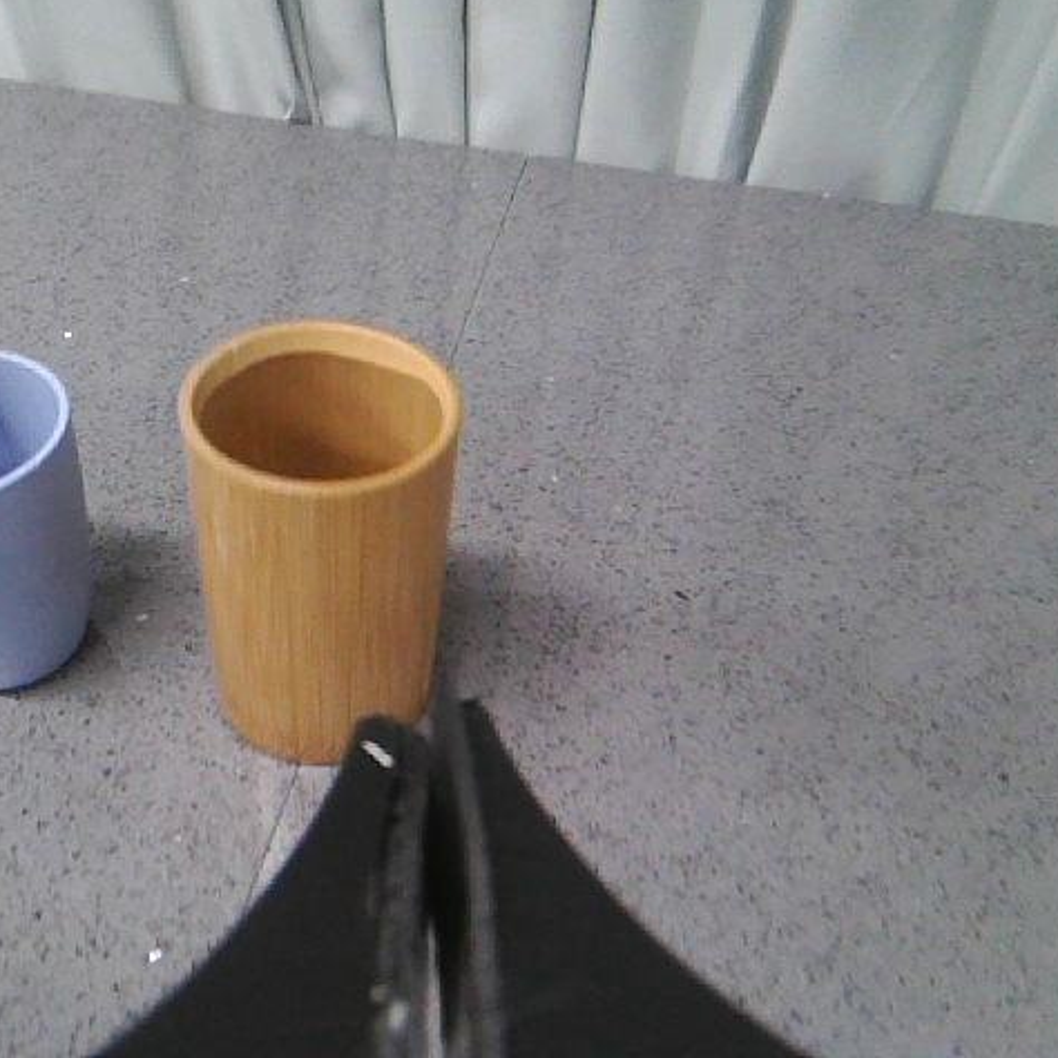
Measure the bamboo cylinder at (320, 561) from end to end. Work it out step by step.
True size ~ 14.6 cm
Opposite edges: (320, 322), (320, 762)
Size in the image = 762 - 322 = 440 px
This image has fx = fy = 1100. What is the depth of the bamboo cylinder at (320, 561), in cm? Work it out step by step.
Depth = focal length * true size / size in the image = 1100 * 14.6 / 440 = 36.5 cm
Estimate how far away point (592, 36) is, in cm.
65.3
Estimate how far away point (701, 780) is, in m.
0.378
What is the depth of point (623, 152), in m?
0.693
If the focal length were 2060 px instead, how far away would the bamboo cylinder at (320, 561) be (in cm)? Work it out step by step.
Depth = focal length * true size / size in the image = 2060 * 14.6 / 440 = 68.4 cm
